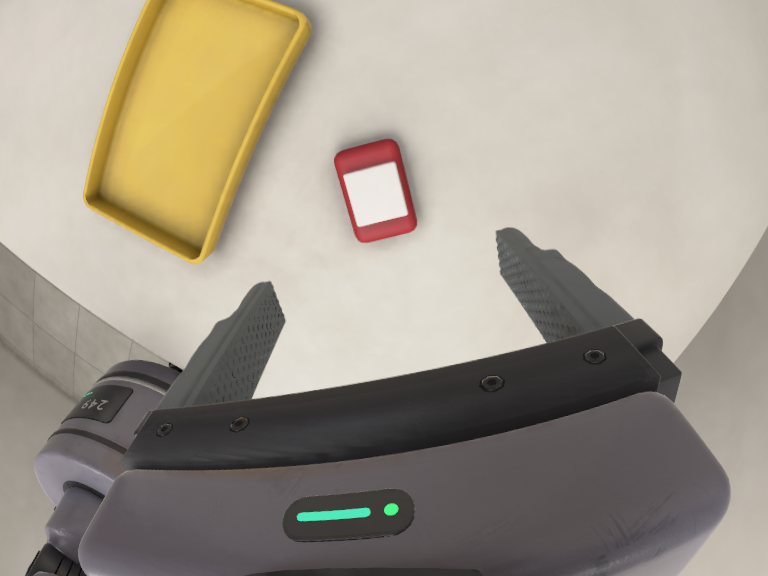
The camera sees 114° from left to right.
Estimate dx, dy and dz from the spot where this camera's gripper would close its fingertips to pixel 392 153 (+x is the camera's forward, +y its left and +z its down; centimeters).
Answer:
(24.1, -0.9, -15.0)

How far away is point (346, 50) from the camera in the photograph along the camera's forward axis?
1.311 feet

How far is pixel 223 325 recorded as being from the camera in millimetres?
147

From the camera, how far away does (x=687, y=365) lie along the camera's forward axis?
1.078m

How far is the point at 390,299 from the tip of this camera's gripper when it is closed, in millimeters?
348

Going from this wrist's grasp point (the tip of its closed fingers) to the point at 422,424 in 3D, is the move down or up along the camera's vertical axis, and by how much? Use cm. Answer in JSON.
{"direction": "down", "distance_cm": 2.8}

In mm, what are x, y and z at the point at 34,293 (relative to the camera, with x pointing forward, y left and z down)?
(1347, 1712, 27)

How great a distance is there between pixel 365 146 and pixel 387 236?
0.113 metres

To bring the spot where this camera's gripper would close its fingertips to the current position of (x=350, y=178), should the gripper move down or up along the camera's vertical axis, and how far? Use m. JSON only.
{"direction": "up", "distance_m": 0.121}

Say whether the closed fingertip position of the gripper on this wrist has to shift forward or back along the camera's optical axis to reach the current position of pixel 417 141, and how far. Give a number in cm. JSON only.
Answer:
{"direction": "forward", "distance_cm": 26.1}

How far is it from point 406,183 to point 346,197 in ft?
0.240

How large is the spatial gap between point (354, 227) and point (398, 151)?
107mm

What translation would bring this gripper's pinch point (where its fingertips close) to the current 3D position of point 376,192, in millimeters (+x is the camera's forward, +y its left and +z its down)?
(251, 9, -105)

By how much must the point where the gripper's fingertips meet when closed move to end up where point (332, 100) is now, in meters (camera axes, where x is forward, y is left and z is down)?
(0.239, 0.063, -0.221)

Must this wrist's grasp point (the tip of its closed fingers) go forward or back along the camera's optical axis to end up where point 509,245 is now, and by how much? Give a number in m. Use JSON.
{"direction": "back", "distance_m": 0.031}

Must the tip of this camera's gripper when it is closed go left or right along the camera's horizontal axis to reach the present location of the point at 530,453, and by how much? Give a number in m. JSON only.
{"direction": "right", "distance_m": 0.020}

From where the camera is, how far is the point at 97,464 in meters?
0.391

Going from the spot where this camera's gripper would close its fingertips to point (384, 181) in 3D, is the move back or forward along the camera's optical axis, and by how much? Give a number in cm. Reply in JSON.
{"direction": "forward", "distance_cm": 24.6}

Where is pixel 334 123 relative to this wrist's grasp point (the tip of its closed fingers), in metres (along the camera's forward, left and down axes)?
(0.251, 0.061, -0.194)

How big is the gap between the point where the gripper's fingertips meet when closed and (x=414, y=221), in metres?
0.290
